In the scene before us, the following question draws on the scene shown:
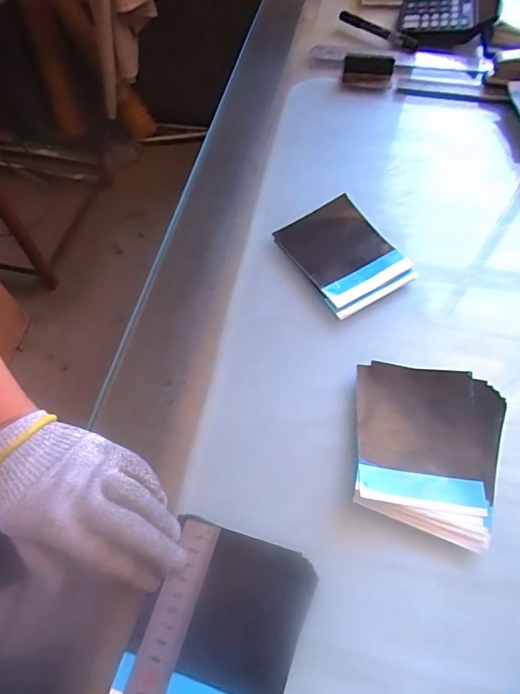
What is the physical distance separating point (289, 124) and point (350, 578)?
562 mm

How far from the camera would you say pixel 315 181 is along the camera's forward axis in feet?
1.870

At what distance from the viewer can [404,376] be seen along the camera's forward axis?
1.396 ft

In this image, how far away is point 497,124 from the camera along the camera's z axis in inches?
27.10

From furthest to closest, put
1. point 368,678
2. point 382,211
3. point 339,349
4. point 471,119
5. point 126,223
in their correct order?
point 126,223, point 471,119, point 382,211, point 339,349, point 368,678

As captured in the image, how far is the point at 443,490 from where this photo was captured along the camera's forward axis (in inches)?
14.48

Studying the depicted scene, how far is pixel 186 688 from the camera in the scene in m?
0.299

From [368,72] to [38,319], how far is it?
116.7cm

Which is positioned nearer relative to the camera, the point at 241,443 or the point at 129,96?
the point at 241,443

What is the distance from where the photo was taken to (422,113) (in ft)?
2.172

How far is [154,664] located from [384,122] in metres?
0.677

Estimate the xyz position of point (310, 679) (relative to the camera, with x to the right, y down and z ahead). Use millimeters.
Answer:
(35, 227, 314)

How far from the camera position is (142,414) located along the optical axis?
0.409 metres

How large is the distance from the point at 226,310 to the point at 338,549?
243mm

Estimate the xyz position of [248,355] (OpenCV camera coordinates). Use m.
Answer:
(-0.011, 0.008, 0.443)

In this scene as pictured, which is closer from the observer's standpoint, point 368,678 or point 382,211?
point 368,678

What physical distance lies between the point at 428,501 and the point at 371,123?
0.512 m

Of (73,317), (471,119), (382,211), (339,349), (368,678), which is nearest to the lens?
(368,678)

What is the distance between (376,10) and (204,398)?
88.1 cm

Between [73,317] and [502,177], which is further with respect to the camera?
[73,317]

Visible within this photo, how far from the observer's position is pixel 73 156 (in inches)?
68.86

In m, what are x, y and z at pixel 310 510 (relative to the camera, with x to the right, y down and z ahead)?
(0.040, 0.130, 0.366)

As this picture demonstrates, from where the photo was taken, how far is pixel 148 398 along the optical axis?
415mm
